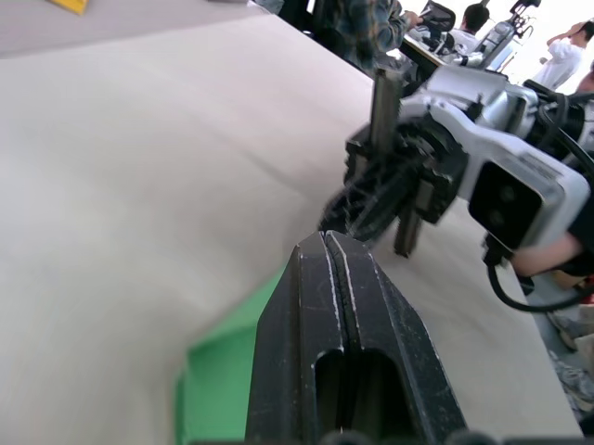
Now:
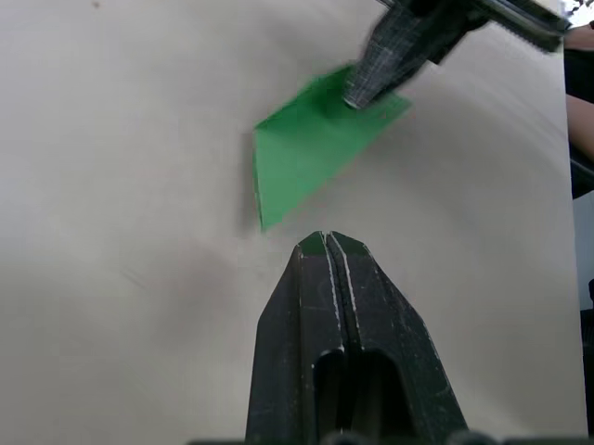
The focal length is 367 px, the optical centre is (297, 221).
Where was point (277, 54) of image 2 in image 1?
[222, 217]
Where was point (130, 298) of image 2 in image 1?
out of view
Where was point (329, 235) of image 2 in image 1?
on the gripper
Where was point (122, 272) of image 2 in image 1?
out of view
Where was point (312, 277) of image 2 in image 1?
on the gripper
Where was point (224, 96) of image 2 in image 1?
[152, 286]
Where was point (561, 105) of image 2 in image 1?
hidden
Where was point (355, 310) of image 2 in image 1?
on the gripper
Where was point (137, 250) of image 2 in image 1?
out of view
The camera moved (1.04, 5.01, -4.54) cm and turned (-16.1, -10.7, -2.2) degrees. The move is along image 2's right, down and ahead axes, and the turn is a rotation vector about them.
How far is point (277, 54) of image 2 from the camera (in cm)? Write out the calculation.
In image 1: (222, 217)
Lens distortion: small
Without the rotation = (222, 217) rotated by (16.1, 10.7, 2.2) degrees = (292, 110)
Shift in y = 110 - 54 = 56 px
Pixels from centre = 110 - 221 = -111 px
Depth = (focal length × move down - pixels from centre × move ahead) / shift = (367 × 5.01 - (-111) × (-4.54)) / 56 = (1838.67 - 503.94) / 56 = 1334.73 / 56 = 23.8 cm
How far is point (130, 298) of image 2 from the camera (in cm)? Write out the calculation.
In image 1: out of view, so can't triangulate
Depth by eye ≈ 13.3 cm
